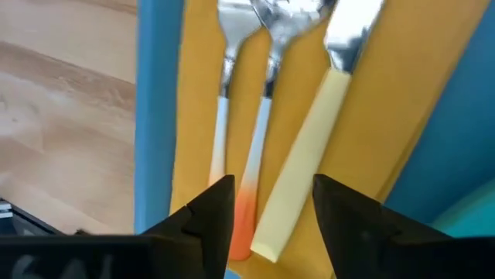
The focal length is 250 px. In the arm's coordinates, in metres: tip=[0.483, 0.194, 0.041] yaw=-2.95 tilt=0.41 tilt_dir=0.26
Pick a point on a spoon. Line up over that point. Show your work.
Spoon: at (289, 18)
Spot straight below the gripper: (283, 166)
Offset right in the image: about -0.001 m
Offset up in the image: about 0.066 m
Image right, in the arm's axes = (cos(yaw), sin(yaw)) = (cos(-2.95), sin(-2.95)) = (-0.982, -0.190)
Image up, in the arm's axes = (-sin(yaw), cos(yaw)) = (0.190, -0.982)
Move = offset right * image right + offset up * image up = -0.001 * (-0.982, -0.190) + 0.066 * (0.190, -0.982) = (0.014, -0.065) m
Target = tip + move = (0.483, 0.194) + (0.014, -0.065) = (0.497, 0.129) m
Distance to move = sqrt(0.014^2 + (-0.065)^2) = 0.066 m
Lined up already (within 0.02 m)? 0.066 >= 0.02, so no
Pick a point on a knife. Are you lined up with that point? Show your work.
Knife: at (356, 12)
Spot straight below the gripper: (283, 166)
Offset right in the image: about 0.023 m
Offset up in the image: about 0.068 m
Image right, in the arm's axes = (cos(yaw), sin(yaw)) = (cos(-2.95), sin(-2.95)) = (-0.982, -0.190)
Image up, in the arm's axes = (-sin(yaw), cos(yaw)) = (0.190, -0.982)
Move = offset right * image right + offset up * image up = 0.023 * (-0.982, -0.190) + 0.068 * (0.190, -0.982) = (-0.010, -0.071) m
Target = tip + move = (0.483, 0.194) + (-0.010, -0.071) = (0.473, 0.123) m
Distance to move = sqrt((-0.010)^2 + (-0.071)^2) = 0.072 m
Lined up (within 0.02 m)? 0.072 >= 0.02, so no
